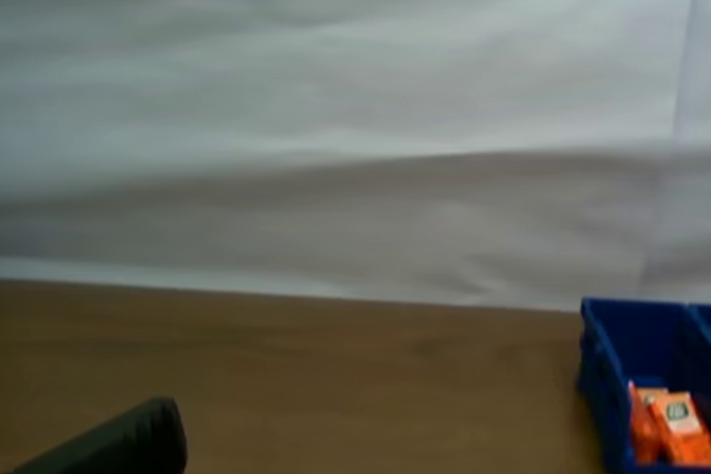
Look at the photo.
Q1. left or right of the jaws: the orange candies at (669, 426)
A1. Should be right.

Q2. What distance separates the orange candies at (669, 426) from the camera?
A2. The orange candies at (669, 426) sit about 42.1 centimetres away.

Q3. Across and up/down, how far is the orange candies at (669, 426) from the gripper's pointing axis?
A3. To line the gripper up with the orange candies at (669, 426) in its own frame, it should move 15.9 centimetres to the right and 24.5 centimetres down.

